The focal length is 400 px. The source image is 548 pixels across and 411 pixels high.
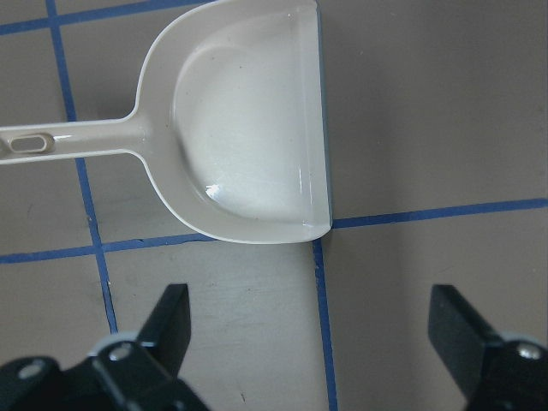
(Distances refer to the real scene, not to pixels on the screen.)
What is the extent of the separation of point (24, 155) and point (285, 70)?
25.2 cm

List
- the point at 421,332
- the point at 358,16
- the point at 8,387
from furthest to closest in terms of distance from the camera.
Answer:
the point at 421,332 → the point at 358,16 → the point at 8,387

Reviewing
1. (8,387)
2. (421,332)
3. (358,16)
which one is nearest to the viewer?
(8,387)

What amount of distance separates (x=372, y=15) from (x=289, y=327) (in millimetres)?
329

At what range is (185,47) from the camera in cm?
39.6

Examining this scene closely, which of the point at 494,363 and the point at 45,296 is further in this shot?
the point at 45,296

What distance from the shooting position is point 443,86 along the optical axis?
1.292 feet

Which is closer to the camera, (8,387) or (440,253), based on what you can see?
(8,387)

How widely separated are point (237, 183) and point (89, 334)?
0.760 feet

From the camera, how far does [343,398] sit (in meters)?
0.431

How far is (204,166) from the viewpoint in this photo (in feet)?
1.344

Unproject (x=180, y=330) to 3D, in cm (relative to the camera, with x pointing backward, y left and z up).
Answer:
(-12.8, 3.2, -4.1)

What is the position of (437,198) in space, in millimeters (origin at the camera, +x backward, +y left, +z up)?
(-405, -163, 6)

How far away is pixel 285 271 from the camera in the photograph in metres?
0.418

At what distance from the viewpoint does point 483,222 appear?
406 mm

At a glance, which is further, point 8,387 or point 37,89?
point 37,89

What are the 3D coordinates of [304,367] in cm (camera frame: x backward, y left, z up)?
(-42.8, -2.9, -17.7)

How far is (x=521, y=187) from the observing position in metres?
0.402

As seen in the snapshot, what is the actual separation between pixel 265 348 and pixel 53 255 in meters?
0.248

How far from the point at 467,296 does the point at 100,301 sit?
0.390 m

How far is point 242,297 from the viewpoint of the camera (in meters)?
0.421

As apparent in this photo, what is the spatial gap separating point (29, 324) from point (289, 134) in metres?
0.349

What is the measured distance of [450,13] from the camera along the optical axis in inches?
15.20
